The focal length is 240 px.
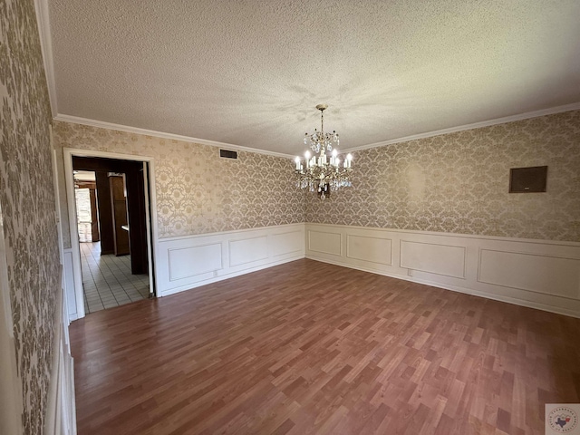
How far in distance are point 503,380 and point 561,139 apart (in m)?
2.91

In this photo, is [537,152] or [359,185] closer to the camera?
[537,152]

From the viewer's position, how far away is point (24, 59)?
694 millimetres

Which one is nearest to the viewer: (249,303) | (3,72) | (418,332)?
(3,72)

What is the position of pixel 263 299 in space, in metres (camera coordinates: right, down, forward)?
(-0.39, 1.20, 3.56)

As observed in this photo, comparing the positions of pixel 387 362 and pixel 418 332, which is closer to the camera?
pixel 387 362

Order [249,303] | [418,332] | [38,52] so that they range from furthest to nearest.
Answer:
[249,303], [418,332], [38,52]

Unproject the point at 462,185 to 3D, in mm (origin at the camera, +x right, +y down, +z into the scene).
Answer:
(2605, -485, 3664)

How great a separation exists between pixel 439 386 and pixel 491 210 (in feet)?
8.83

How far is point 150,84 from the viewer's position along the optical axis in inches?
85.6

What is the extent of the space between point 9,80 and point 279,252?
5.15 meters

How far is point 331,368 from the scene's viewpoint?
214 cm

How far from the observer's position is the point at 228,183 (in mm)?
4453

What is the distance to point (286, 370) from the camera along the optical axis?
2121 mm

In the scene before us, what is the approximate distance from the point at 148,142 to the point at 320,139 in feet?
8.34

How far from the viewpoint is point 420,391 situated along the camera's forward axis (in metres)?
1.89

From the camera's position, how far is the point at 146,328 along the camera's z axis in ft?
9.28

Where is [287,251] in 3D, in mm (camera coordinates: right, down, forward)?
(-53, 796, 5688)

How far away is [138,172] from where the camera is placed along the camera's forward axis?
4820mm

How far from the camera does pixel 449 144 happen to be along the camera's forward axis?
3.75m

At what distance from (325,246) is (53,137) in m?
4.80

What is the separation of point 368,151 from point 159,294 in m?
4.38

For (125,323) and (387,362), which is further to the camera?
(125,323)
